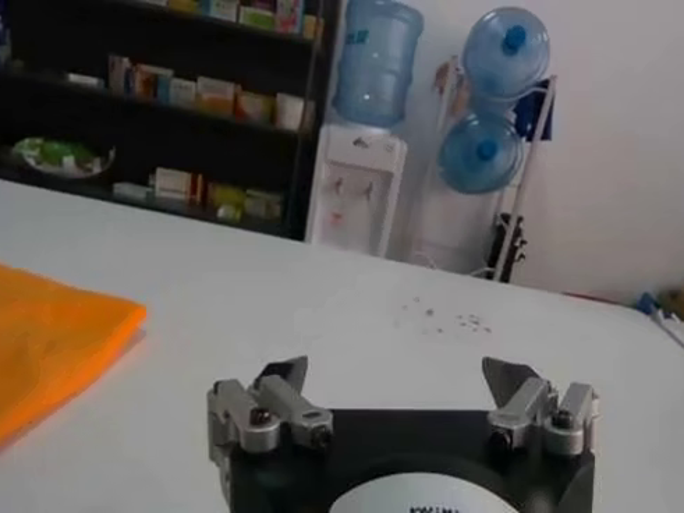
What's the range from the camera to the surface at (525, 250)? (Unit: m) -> It's 1.92 m away.
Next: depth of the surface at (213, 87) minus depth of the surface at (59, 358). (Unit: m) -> Roughly 1.43 m farther from the camera.
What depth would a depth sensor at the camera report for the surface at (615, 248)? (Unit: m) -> Around 1.88 m.
